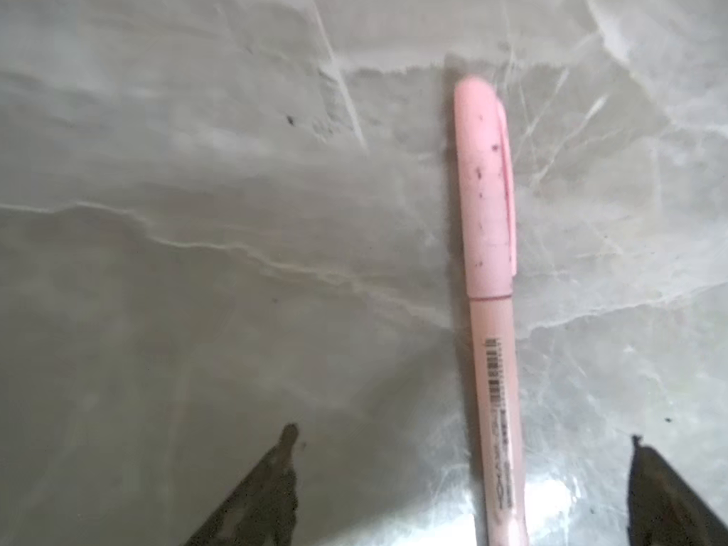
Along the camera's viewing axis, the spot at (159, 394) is 126mm out.
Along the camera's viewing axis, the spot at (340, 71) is 133mm out.
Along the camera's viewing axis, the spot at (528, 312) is 142mm out.
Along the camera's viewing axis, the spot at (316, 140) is 132mm out.
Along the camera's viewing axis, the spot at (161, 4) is 126mm out.
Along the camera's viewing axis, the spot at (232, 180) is 129mm out.
